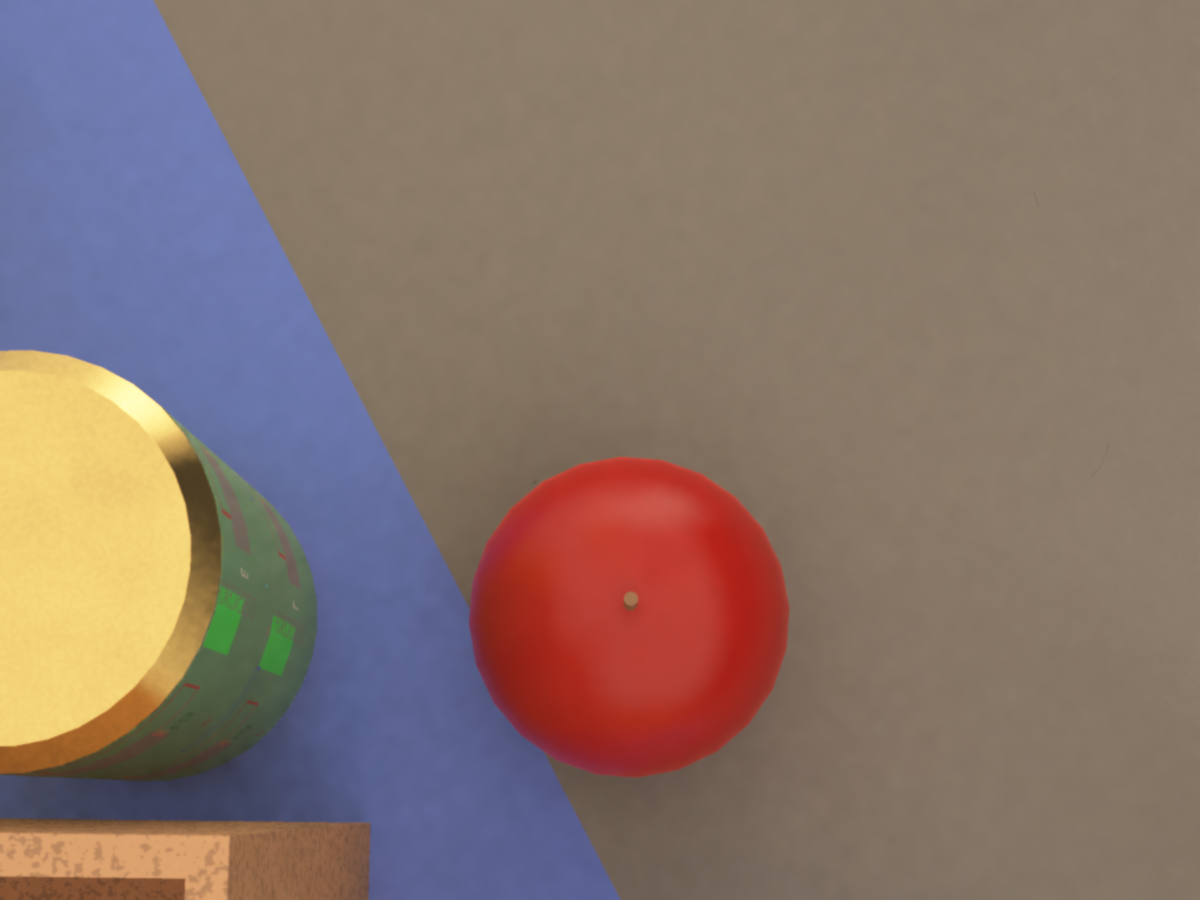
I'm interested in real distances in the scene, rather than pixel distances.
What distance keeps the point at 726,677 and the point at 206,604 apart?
109 mm

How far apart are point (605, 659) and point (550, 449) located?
75 mm

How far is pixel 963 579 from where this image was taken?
0.458 m

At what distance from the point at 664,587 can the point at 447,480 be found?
77 millimetres

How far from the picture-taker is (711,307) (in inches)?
18.39

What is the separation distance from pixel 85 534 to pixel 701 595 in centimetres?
11.8

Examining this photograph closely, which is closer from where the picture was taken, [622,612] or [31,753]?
[31,753]

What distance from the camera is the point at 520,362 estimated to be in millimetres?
465

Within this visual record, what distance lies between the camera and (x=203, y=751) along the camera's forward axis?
1.341 feet

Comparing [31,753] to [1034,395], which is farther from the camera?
[1034,395]

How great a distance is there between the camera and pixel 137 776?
0.408m

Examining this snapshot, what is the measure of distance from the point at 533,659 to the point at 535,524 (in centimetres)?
2.6

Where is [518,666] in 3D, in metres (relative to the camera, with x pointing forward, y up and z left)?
(0.407, -0.040, 0.015)

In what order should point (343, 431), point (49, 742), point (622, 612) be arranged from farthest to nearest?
point (343, 431) → point (622, 612) → point (49, 742)

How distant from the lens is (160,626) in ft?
1.097

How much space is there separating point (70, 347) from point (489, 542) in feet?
0.354

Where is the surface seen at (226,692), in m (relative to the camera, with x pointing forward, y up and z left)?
(0.377, -0.042, 0.064)

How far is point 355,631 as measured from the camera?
456mm

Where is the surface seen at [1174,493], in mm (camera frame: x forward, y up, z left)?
(460, -9, -120)

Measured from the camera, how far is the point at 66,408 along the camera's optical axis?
34.0cm

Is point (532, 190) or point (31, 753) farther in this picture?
point (532, 190)

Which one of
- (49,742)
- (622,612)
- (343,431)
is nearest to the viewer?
(49,742)

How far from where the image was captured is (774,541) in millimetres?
459
